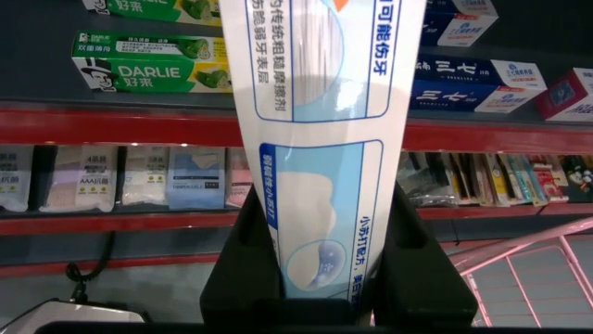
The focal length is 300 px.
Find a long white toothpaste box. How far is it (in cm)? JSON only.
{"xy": [565, 105], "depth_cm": 39.7}
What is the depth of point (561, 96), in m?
0.400
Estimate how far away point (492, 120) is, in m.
0.395
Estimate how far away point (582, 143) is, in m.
0.446
